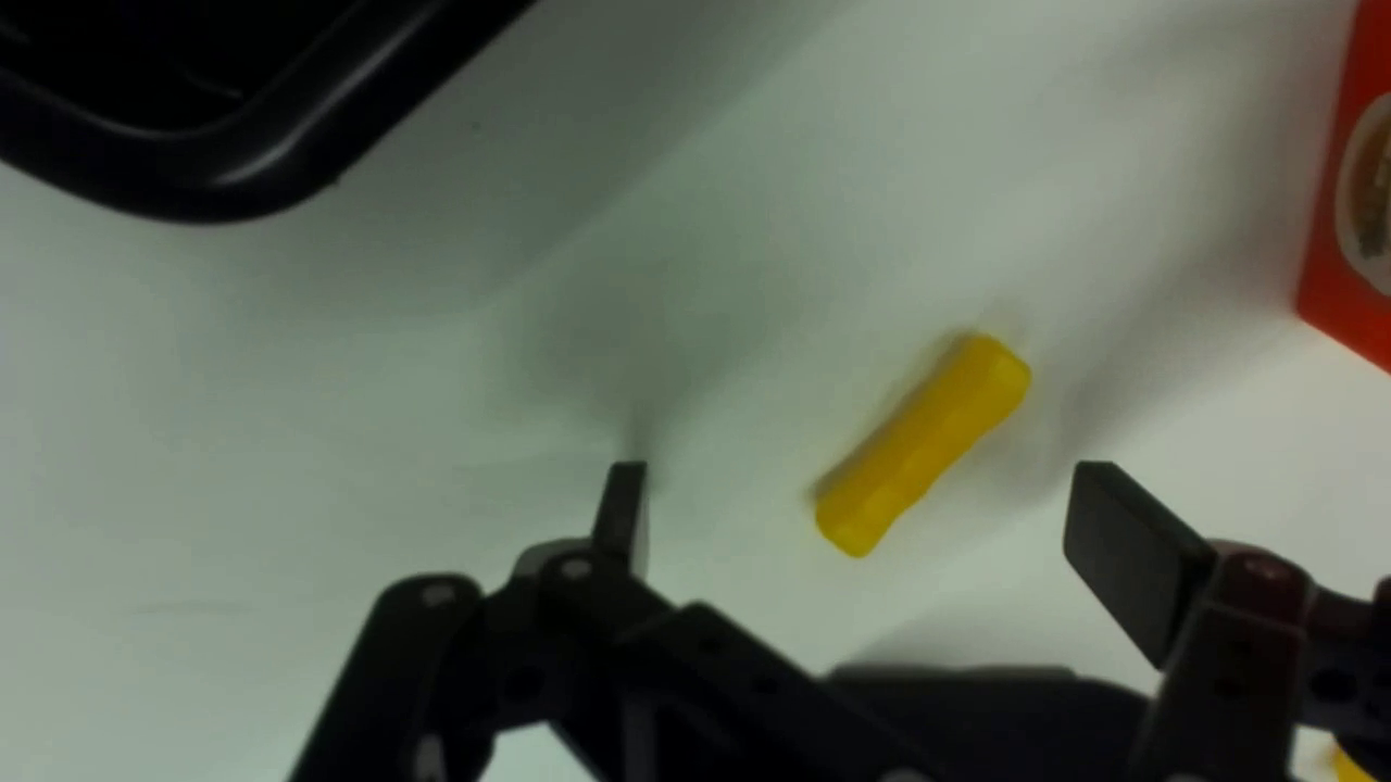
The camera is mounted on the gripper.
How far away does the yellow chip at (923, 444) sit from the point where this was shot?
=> 16.6 cm.
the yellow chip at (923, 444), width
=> 1.5 cm.
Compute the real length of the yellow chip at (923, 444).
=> 5.4 cm.
